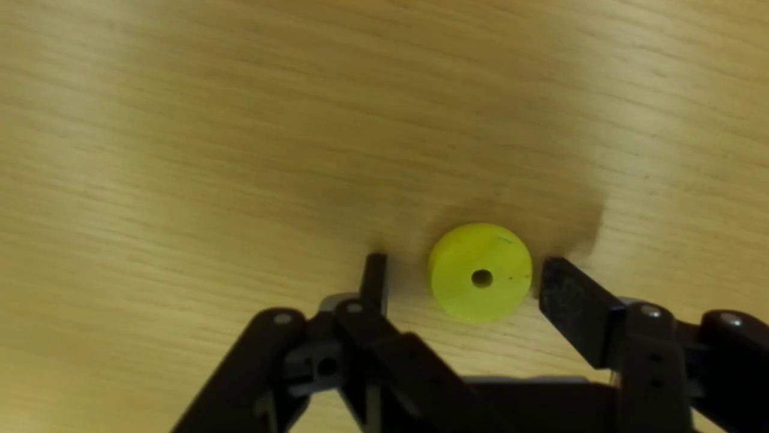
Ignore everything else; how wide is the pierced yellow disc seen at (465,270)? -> Approximately 3.6 cm.
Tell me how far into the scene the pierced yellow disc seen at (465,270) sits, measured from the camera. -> Approximately 15.4 cm.
